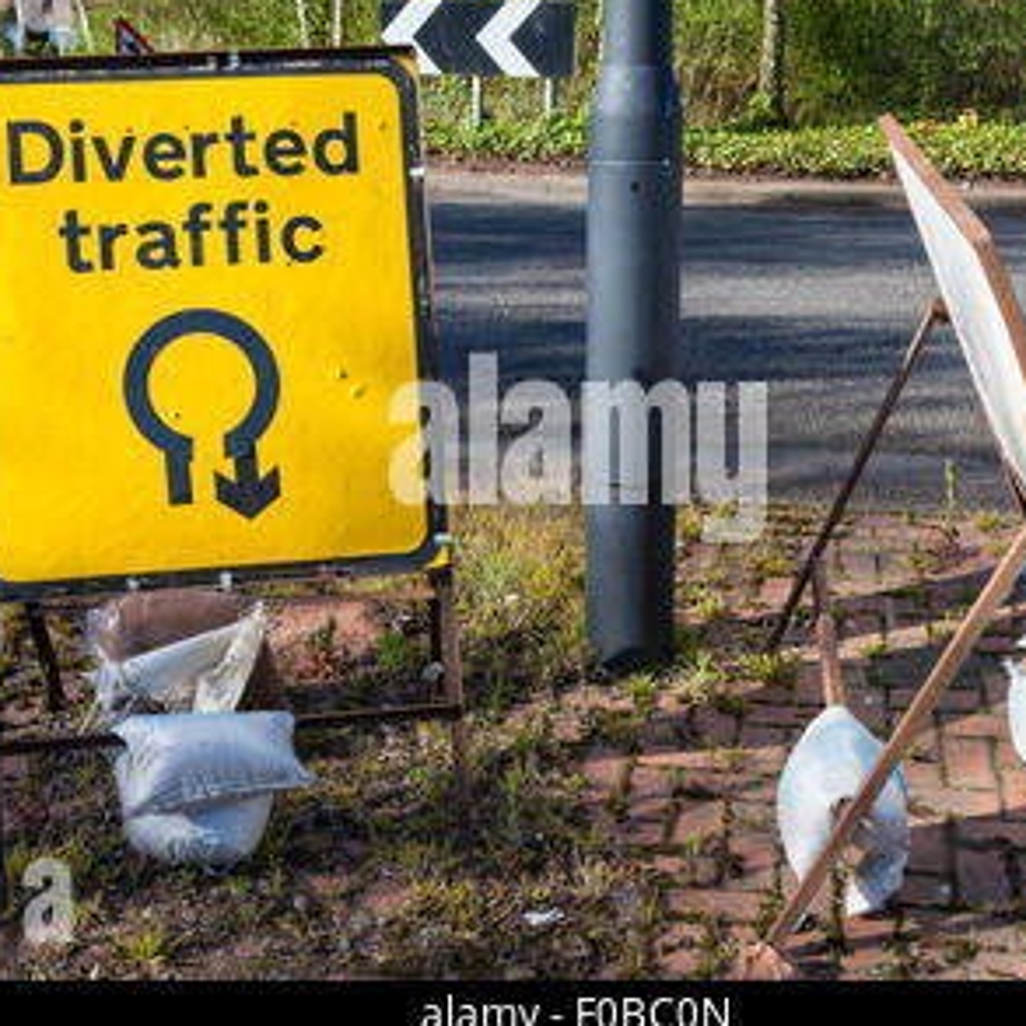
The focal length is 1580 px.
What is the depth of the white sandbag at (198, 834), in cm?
321.8
